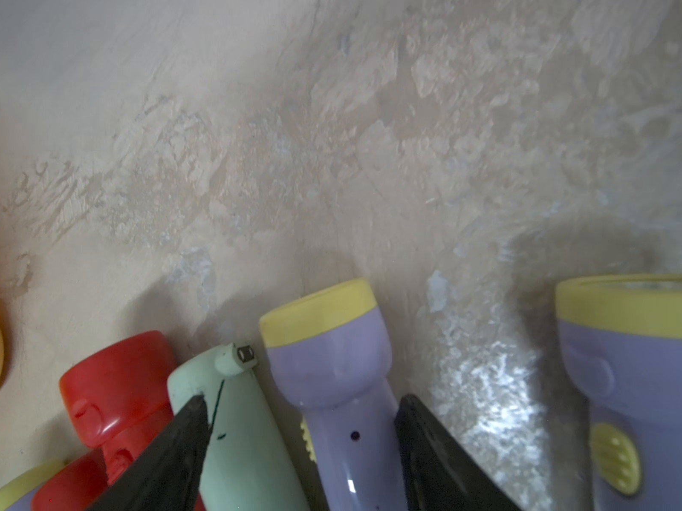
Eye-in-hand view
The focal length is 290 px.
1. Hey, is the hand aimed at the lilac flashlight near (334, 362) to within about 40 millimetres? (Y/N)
Y
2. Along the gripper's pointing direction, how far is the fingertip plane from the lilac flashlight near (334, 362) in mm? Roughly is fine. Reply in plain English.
Roughly 7 millimetres ahead of the tips.
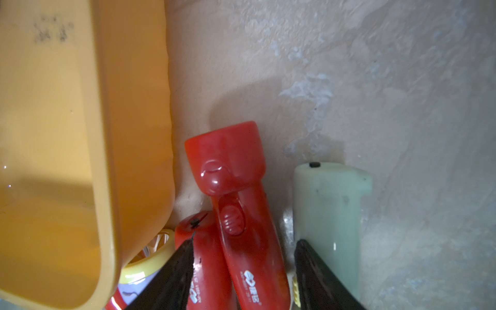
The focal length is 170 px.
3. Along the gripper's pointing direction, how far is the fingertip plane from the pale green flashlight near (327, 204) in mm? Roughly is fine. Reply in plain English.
Roughly 6 millimetres ahead of the tips.
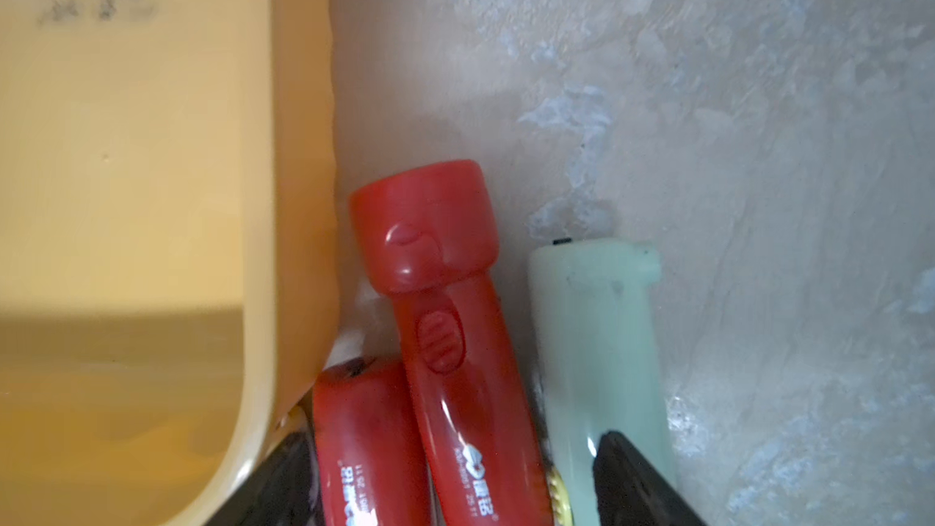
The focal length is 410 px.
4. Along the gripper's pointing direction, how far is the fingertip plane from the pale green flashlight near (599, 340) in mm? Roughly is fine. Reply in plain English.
Roughly 31 millimetres ahead of the tips.
